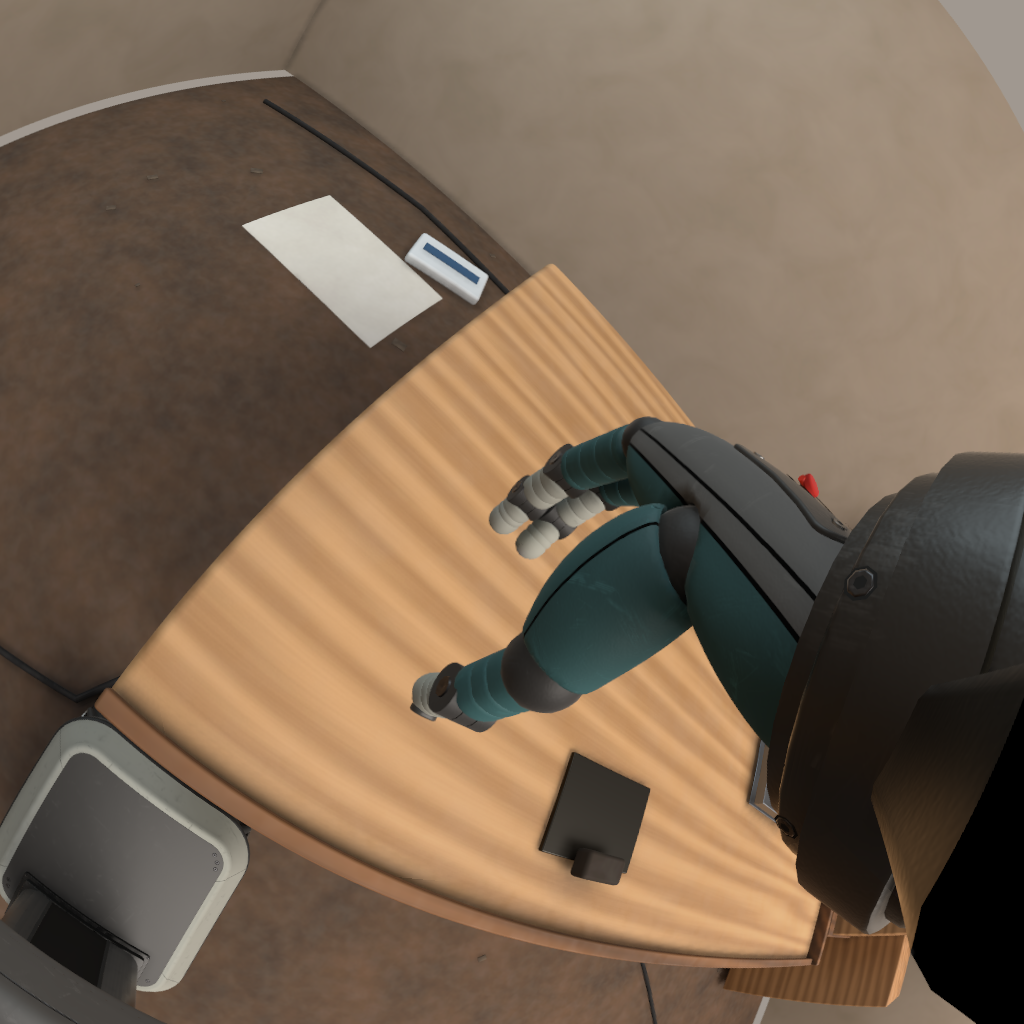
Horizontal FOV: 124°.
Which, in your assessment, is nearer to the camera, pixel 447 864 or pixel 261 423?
pixel 447 864

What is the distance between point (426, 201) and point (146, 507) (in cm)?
191.1

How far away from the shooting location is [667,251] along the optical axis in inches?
74.28

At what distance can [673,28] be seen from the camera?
112.4 centimetres

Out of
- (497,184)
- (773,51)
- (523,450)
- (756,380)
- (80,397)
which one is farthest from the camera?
(756,380)

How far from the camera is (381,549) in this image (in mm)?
395

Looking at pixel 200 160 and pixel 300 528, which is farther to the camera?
pixel 200 160

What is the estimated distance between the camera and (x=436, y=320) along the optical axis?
1690mm

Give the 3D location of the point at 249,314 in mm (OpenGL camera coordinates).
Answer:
(-799, 601, -1200)

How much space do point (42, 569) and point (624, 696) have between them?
1173 millimetres

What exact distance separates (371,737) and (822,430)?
2.583 metres

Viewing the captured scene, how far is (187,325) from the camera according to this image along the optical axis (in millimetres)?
1059

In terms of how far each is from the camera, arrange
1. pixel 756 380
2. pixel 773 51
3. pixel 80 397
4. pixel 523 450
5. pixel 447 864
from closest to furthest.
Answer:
pixel 447 864
pixel 523 450
pixel 80 397
pixel 773 51
pixel 756 380

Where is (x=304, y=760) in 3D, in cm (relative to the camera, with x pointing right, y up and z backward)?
(-15.2, -18.2, -29.1)

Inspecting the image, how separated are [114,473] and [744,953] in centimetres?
162.2

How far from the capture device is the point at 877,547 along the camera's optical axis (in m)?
0.040

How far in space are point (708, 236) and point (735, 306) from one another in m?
0.361

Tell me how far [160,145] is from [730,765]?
259.1cm

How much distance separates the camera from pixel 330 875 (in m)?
0.825

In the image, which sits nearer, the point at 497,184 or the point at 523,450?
the point at 523,450

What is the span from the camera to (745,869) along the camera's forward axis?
54.9 cm

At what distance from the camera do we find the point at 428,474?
45.4 centimetres

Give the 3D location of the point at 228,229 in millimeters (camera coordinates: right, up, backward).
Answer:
(-981, 977, -1225)
